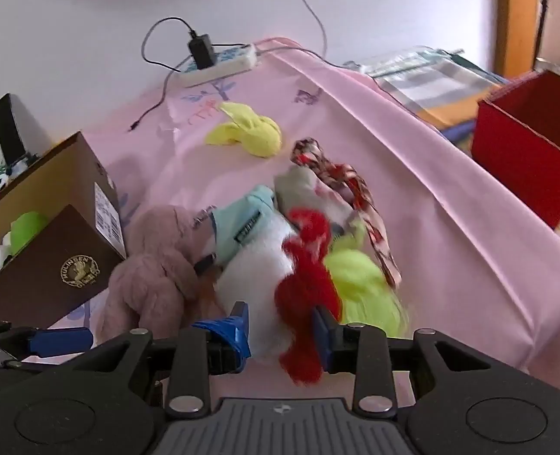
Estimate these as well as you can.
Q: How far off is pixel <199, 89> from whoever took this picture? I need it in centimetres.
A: 61.4 centimetres.
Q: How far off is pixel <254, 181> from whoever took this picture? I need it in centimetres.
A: 38.3 centimetres.
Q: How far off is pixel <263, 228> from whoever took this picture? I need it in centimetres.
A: 24.8 centimetres.
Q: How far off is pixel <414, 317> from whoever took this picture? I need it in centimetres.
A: 23.7 centimetres.
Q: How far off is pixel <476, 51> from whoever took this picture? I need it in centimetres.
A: 98.3 centimetres.
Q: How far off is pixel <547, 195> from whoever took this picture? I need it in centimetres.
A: 34.0 centimetres.
